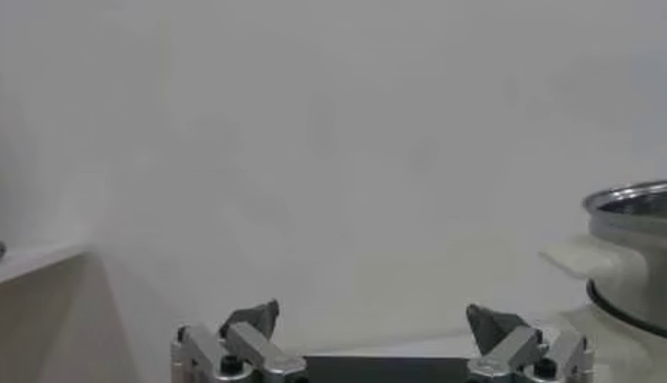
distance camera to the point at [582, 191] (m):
0.65
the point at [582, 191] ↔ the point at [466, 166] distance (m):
0.16
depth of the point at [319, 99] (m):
0.67
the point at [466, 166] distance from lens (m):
0.66
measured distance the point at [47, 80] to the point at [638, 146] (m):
0.84
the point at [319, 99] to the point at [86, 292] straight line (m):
0.45
